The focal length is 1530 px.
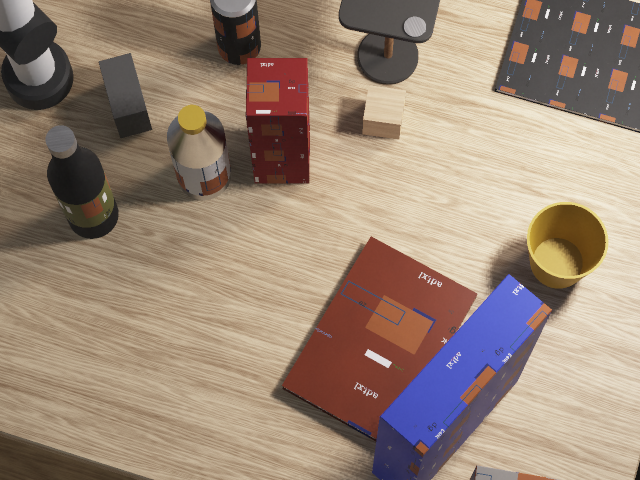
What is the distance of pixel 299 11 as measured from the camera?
187.9 cm

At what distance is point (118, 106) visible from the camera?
1776 mm

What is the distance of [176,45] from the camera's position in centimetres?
186.6

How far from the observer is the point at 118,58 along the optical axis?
5.893ft

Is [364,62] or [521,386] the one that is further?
[364,62]

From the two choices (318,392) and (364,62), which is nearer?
(318,392)

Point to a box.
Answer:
(459, 385)

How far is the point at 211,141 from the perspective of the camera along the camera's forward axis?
1679mm

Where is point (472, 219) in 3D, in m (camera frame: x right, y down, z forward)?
(0.179, -0.024, 1.790)

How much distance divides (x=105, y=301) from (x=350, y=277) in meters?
0.283

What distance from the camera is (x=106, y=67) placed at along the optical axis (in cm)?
179.2

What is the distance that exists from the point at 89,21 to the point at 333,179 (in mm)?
365

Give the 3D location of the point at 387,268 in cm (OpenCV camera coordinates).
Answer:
(7.7, 3.3, 175.5)

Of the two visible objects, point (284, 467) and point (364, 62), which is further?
point (364, 62)

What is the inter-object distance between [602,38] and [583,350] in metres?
0.390

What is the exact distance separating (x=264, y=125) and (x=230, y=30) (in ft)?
0.582

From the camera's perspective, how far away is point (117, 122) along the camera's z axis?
1.782m

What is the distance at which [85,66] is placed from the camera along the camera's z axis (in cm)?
185.7
